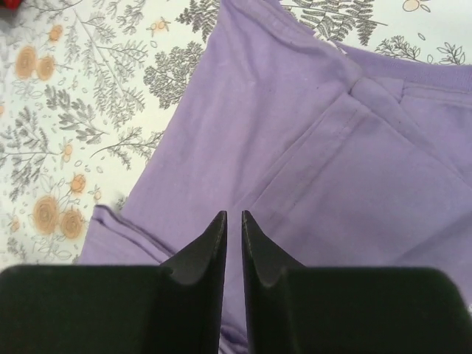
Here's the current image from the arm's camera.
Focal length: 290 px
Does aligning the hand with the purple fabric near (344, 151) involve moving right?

Yes.

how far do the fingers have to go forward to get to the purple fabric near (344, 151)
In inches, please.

1.9 in.

